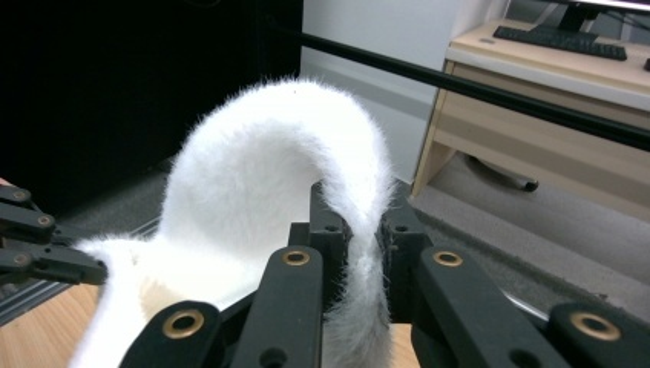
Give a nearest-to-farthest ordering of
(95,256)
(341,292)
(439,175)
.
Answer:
(341,292)
(95,256)
(439,175)

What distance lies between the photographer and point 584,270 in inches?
51.51

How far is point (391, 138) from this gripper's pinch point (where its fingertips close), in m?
1.474

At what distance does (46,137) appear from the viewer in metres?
1.152

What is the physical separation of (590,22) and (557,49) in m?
0.327

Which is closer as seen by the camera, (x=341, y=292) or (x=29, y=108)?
(x=341, y=292)

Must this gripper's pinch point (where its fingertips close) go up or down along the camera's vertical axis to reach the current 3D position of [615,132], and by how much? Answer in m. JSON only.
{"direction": "up", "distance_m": 0.126}

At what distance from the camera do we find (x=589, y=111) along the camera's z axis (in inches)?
40.74

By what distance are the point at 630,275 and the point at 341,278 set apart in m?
1.743

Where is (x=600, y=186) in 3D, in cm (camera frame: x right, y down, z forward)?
(94.3, 0.9, 113.0)

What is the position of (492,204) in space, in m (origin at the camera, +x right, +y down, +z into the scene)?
(0.809, 0.101, 1.594)

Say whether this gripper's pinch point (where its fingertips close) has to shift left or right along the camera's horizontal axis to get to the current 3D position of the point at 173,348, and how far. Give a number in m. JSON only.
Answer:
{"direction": "left", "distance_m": 0.031}

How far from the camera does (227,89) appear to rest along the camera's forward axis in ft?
5.536

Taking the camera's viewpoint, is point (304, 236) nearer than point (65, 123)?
Yes

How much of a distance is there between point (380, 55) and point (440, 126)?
0.470 metres

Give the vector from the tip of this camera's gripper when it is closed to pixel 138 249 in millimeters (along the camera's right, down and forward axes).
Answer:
(-129, 36, 102)

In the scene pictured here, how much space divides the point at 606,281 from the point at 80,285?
1663mm

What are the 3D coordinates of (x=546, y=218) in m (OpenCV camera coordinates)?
(1.030, 0.162, 1.536)

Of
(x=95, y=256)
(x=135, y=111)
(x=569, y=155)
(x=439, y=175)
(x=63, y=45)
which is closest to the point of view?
(x=95, y=256)

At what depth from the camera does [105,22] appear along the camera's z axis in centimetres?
111.8

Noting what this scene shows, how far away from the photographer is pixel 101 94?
1.226m

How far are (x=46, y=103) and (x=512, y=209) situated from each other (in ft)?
6.301

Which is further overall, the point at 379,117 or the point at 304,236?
the point at 379,117

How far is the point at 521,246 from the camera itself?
1397 mm

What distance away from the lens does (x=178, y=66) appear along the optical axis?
4.644ft

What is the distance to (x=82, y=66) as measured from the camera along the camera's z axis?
1130 mm

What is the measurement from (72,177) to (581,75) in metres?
1.820
